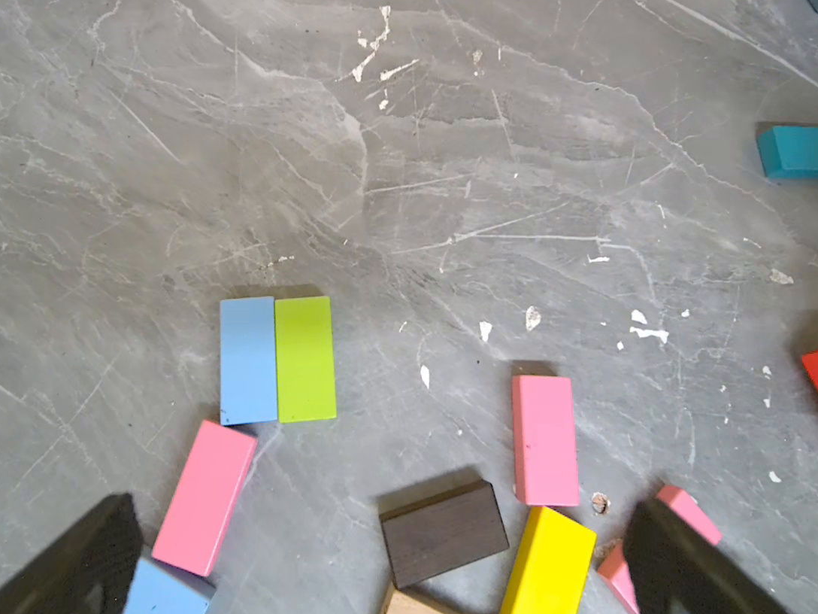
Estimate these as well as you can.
**If a zoomed-in crop is centered on the teal building block @ (802, 152) and I want it on the yellow block @ (537, 613) instead, which way do I slide the crop, right or left?
[A] left [B] right**
[A]

**Is the yellow block @ (537, 613) lost if only the right half of the frame is kept?
[A] yes [B] no**
[B]

**If a divider were set up midway between the light blue block @ (246, 315) and the dark brown block @ (441, 531), which compartment would the dark brown block @ (441, 531) end up in, from the camera's view: left or right?
[A] right [B] left**
[A]

**To widen the gap between the dark brown block @ (441, 531) and the green block @ (301, 315) by moving only the dark brown block @ (441, 531), should it be shoved right or left in the image?
[A] right [B] left**
[A]

